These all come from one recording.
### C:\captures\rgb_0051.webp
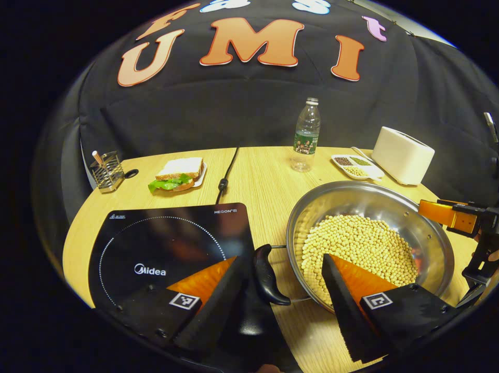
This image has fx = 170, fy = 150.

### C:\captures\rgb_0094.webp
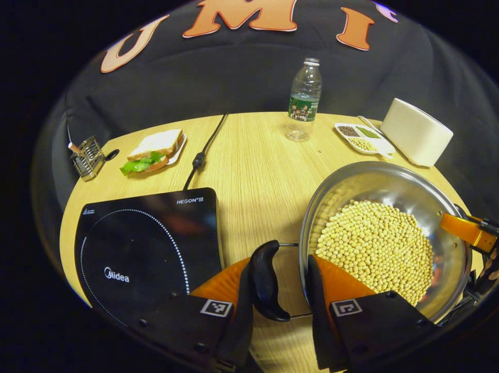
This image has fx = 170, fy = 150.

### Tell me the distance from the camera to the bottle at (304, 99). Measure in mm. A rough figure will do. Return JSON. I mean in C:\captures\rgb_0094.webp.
{"answer_mm": 254}

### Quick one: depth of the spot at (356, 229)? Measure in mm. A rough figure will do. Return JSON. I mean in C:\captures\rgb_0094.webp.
{"answer_mm": 158}

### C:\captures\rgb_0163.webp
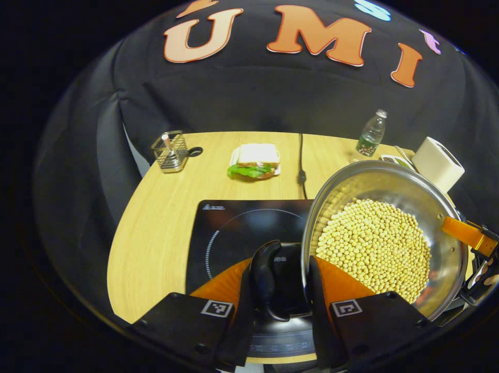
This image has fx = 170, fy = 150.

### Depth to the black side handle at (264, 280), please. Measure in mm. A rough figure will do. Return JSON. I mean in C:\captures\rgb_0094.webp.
{"answer_mm": 96}

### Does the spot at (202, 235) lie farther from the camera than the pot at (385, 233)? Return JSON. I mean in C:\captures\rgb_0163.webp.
{"answer": true}

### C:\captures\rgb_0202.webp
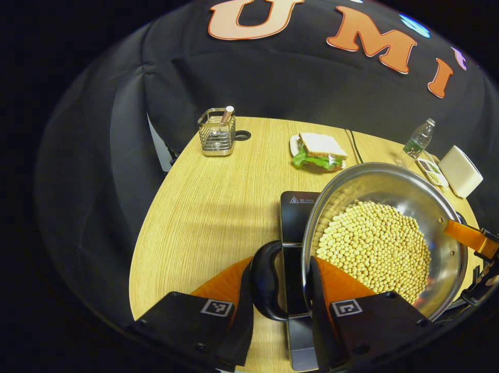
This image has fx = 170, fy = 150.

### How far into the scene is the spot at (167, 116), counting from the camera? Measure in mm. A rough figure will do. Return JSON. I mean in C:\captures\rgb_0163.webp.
{"answer_mm": 589}

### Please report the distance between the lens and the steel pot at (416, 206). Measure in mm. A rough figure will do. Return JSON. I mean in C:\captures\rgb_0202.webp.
{"answer_mm": 147}

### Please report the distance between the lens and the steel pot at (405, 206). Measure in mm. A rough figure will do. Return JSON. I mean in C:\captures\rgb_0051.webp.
{"answer_mm": 192}

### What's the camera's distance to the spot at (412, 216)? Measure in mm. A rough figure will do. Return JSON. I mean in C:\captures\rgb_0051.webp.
{"answer_mm": 179}

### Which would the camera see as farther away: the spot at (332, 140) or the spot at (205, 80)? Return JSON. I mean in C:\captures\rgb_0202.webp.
{"answer": "spot at (205, 80)"}

